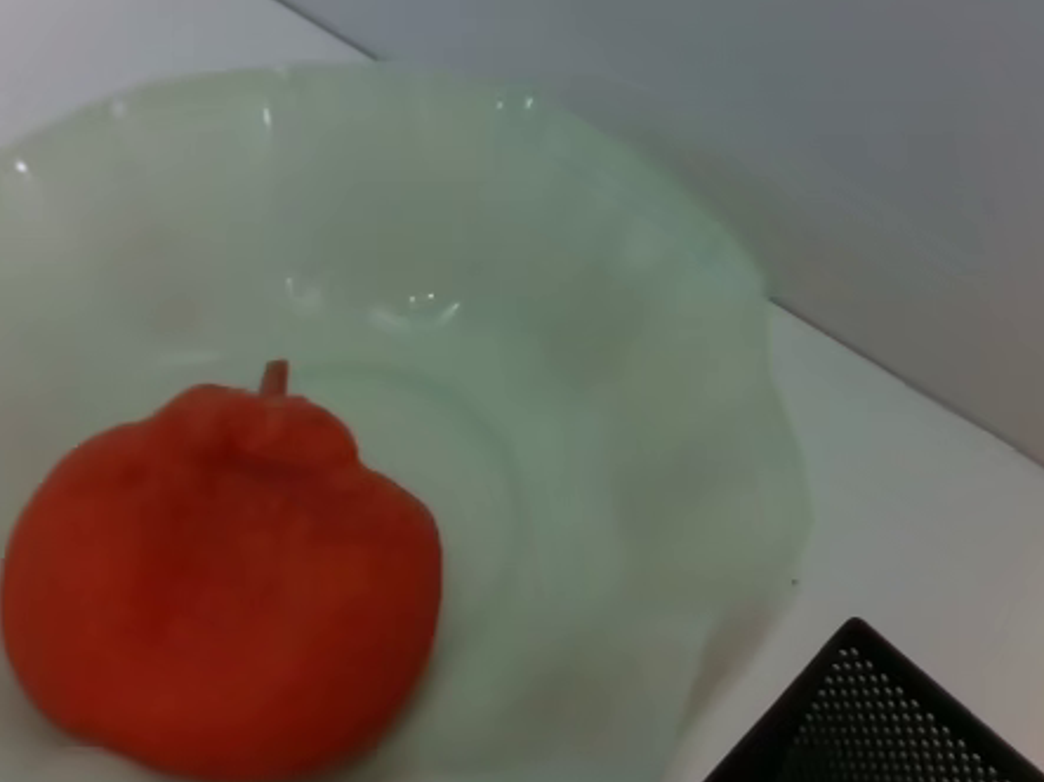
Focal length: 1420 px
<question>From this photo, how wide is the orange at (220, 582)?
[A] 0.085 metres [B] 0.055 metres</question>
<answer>[A]</answer>
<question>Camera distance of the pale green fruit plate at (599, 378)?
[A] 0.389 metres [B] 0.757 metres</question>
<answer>[A]</answer>
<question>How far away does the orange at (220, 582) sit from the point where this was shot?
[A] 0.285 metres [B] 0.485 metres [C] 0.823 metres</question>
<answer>[A]</answer>
